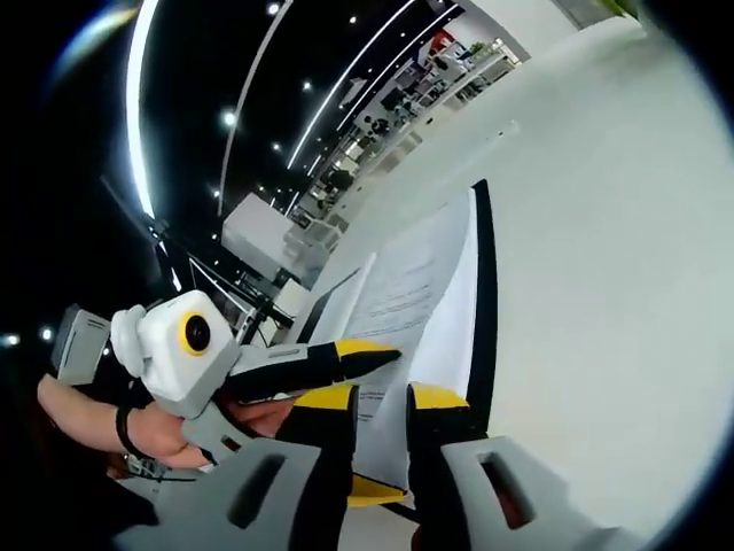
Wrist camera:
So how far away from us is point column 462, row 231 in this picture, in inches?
Depth: 9.2 in.

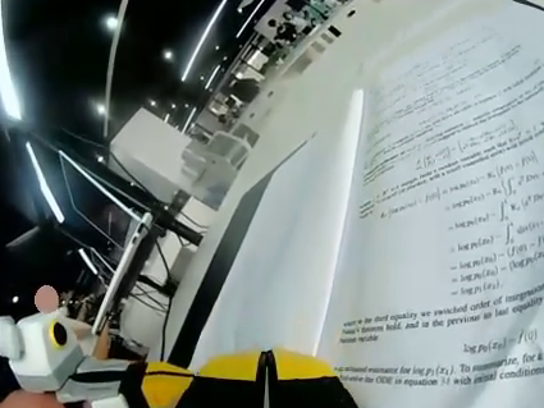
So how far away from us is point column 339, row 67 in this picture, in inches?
Depth: 18.2 in.

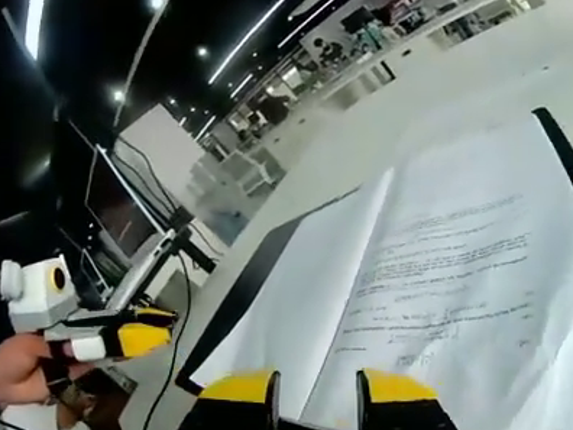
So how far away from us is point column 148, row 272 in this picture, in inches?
Depth: 21.9 in.

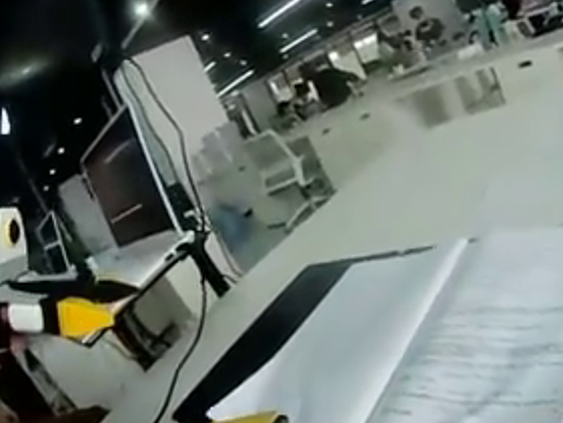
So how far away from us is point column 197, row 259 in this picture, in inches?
Depth: 34.1 in.

